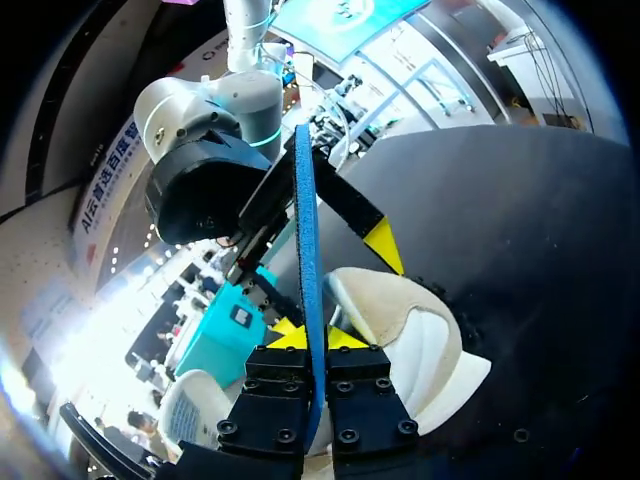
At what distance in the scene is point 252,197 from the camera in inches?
5.58

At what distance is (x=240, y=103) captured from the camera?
0.683 ft

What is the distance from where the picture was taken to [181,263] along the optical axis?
4.705 m

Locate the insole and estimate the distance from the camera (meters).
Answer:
(307, 240), 0.084 meters

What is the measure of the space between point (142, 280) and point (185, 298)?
149.8cm

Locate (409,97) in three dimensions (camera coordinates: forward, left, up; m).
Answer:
(1.066, -0.608, 0.984)

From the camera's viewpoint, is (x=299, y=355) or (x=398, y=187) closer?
(x=299, y=355)

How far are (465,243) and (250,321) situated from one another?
1.547 ft

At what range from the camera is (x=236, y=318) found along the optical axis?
0.449m

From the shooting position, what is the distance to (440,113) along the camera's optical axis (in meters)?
2.197

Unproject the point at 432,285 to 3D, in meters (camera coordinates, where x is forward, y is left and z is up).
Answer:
(0.192, -0.117, -0.042)

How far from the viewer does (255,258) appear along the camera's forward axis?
0.175m

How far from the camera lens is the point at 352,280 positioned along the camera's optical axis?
0.354 ft

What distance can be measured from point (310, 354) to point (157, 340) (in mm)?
5483

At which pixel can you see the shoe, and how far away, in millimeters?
(406, 336), 95 millimeters

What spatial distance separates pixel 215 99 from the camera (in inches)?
7.62

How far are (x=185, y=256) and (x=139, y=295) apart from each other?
1737mm

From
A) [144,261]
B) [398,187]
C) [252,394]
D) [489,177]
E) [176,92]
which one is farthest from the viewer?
[144,261]

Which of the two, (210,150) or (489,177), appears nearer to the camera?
(210,150)
